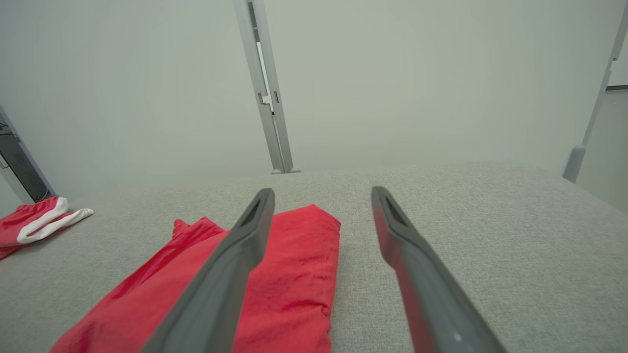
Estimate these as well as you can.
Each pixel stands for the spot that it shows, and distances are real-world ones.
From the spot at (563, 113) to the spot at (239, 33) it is 39 inches.
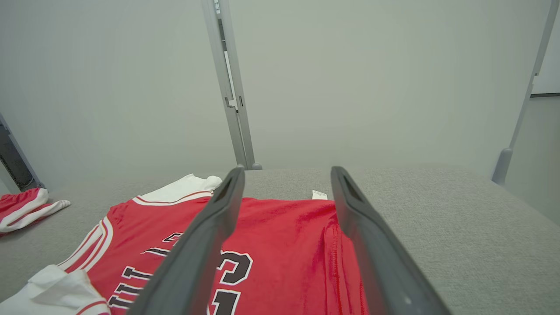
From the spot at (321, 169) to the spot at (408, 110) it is 18 inches.
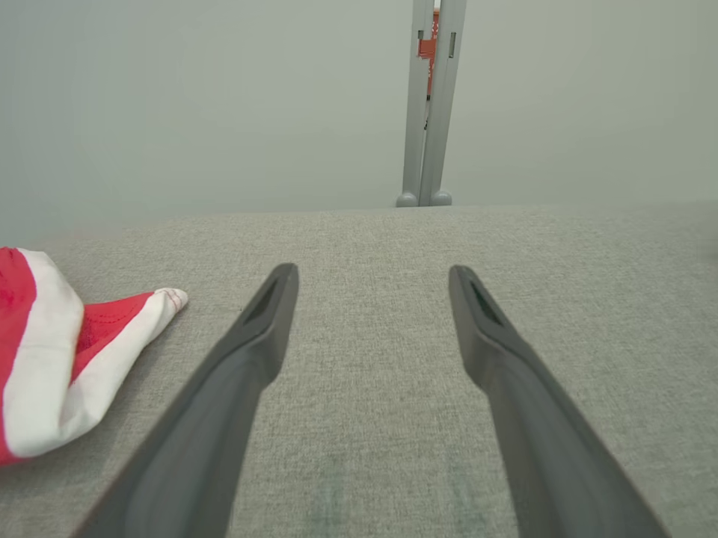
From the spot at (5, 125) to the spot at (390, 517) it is 29 inches.
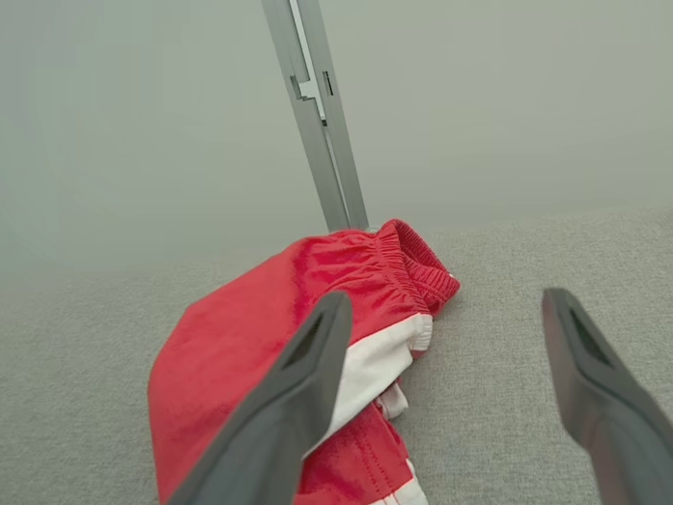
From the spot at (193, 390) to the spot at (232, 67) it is 25 inches.
